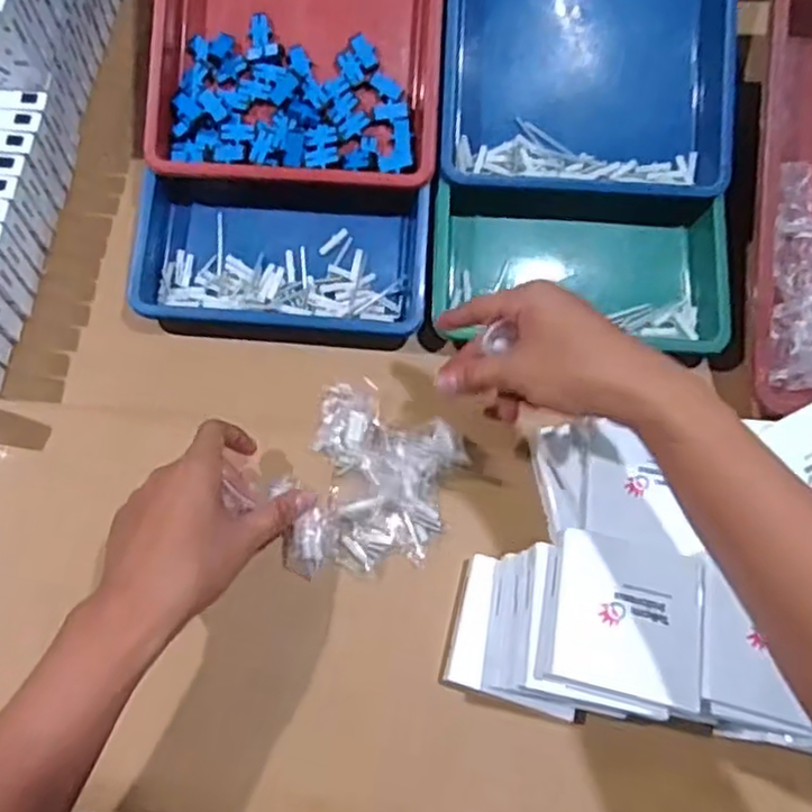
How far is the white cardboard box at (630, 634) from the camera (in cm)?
43.5
